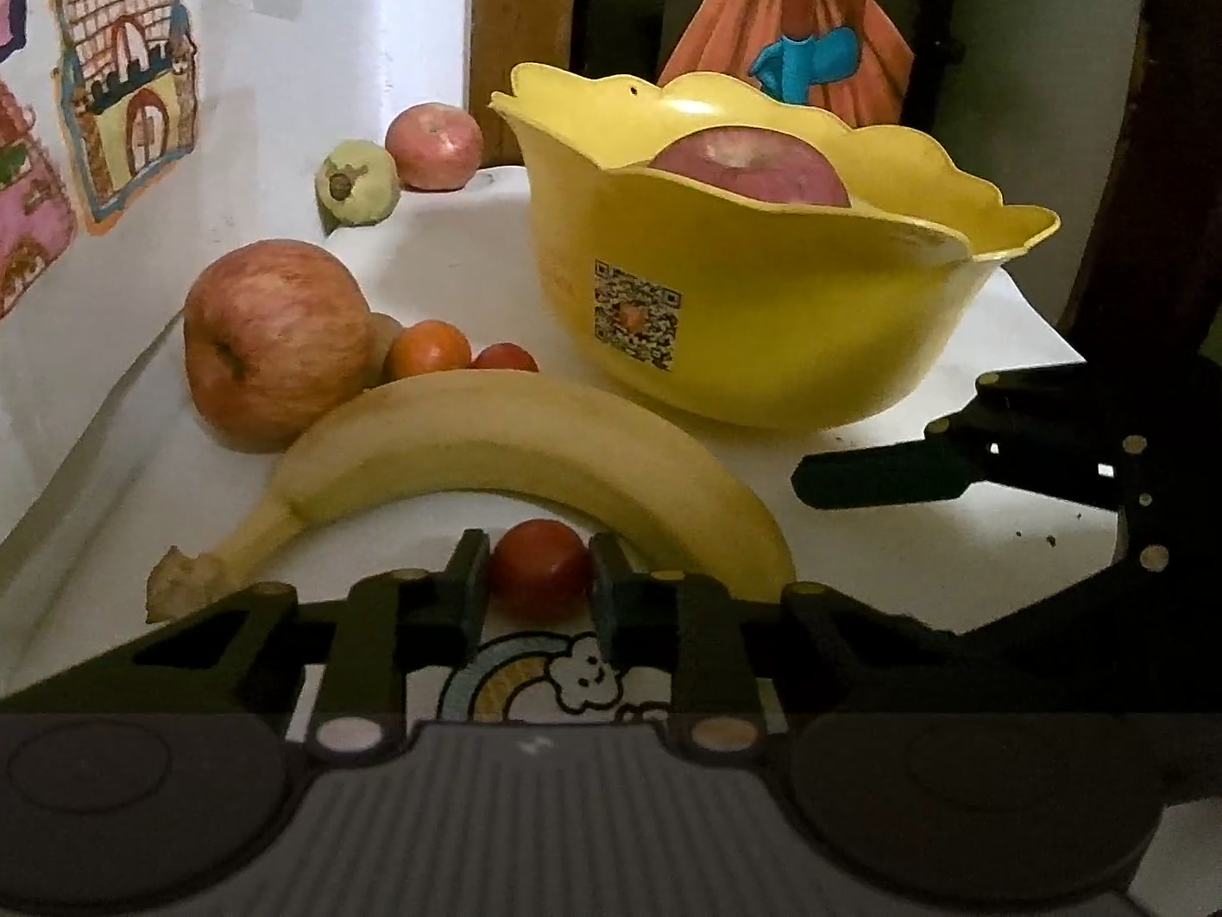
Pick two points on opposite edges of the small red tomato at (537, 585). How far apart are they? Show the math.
Physical size ≈ 2.5 cm
Endpoints: (532, 622), (548, 519)
Apparent size = √((548 - 532)² + (622 - 519)²) = 104 px
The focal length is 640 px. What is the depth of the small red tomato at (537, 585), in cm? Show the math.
Distance from the camera = focal length × physical size / apparent size = 640 × 2.5 / 104 = 15.4 cm
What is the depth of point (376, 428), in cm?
17.5
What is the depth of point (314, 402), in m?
0.181
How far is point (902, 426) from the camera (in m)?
0.236
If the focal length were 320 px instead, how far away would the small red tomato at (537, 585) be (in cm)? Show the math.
Distance from the camera = focal length × physical size / apparent size = 320 × 2.5 / 104 = 7.7 cm
